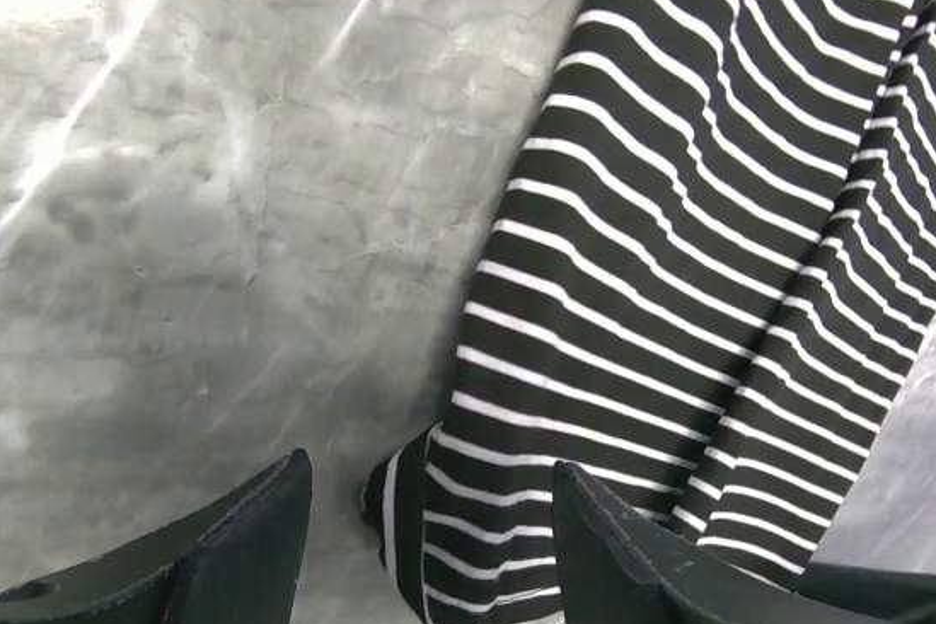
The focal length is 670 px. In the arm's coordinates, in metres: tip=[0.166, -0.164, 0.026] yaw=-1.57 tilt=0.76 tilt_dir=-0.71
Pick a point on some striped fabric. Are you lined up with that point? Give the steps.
Striped fabric: at (756, 171)
Spot straight below the gripper: (419, 464)
Offset right in the image ≈ 0.107 m
Offset up in the image ≈ 0.065 m
Image right, in the arm's axes = (cos(yaw), sin(yaw)) = (cos(-1.57), sin(-1.57)) = (0.001, -1.000)
Image up, in the arm's axes = (-sin(yaw), cos(yaw)) = (1.000, 0.001)
Move = offset right × image right + offset up × image up = 0.107 × (0.001, -1.000) + 0.065 × (1.000, 0.001) = (0.065, -0.107) m
Target = tip + move = (0.166, -0.164) + (0.065, -0.107) = (0.231, -0.271) m
Distance to move = √(0.065² + (-0.107)²) = 0.125 m
Lined up (within 0.02 m)? 0.125 ≥ 0.02, so no
